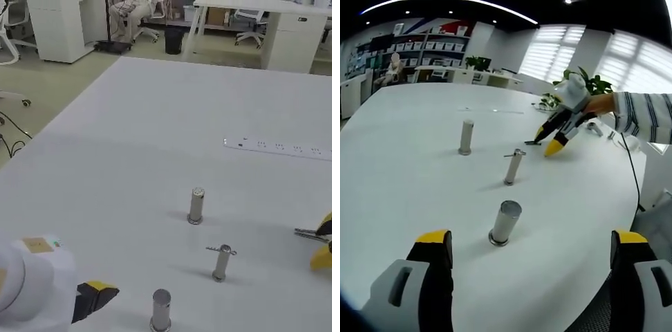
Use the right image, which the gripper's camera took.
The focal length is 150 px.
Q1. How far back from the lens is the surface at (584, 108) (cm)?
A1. Roughly 27.6 centimeters from the viewpoint.

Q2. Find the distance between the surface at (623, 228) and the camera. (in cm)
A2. Close to 21.3 centimeters.

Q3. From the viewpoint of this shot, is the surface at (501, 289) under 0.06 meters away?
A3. No

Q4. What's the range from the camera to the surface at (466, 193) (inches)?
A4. That's 8.2 inches.

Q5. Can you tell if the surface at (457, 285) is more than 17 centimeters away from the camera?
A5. No

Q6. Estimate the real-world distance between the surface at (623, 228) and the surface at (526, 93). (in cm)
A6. About 126.2 centimeters apart.

